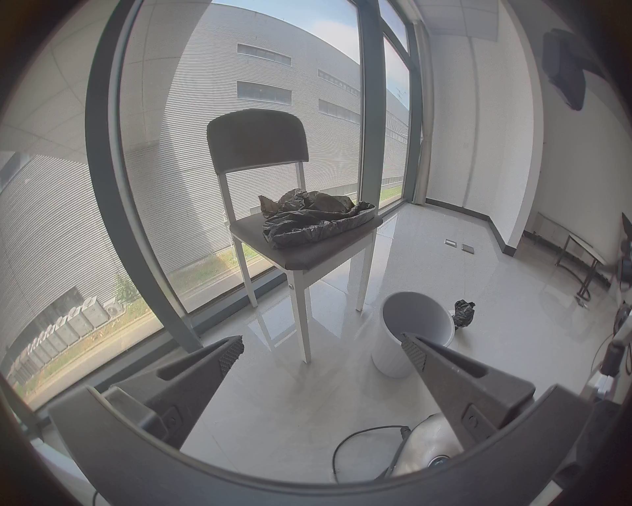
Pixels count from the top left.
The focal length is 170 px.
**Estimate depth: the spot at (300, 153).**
0.640 metres

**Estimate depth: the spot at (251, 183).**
0.593 metres

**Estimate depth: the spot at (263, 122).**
0.482 metres

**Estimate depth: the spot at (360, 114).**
1.066 metres

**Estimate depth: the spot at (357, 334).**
0.644 metres

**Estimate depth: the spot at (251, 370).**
0.510 metres

